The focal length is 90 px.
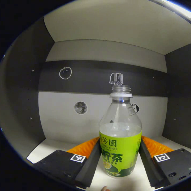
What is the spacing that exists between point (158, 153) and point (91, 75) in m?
0.258

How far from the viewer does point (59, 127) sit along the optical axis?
261mm

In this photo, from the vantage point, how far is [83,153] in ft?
0.267

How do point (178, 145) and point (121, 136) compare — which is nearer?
point (121, 136)

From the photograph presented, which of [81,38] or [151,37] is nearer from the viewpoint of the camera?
[151,37]

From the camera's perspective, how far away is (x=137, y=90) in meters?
0.250

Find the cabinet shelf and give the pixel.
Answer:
[43, 151]

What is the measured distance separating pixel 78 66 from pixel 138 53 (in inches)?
8.77

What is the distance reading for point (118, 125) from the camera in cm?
9.0

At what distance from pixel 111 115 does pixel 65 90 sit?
0.649 feet

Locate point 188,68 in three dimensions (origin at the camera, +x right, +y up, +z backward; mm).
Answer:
(296, 112, -139)

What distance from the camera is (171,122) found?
0.217m

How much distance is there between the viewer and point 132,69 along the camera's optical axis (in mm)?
251

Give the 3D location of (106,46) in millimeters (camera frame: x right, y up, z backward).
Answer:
(26, 199, -256)

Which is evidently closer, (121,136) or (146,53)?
(121,136)

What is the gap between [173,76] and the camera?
0.714 feet

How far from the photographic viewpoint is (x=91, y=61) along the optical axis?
25.4 centimetres

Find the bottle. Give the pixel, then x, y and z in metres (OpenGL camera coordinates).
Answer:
[120, 143], at (0.024, -0.062, -0.080)

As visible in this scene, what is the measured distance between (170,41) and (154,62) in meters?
0.128
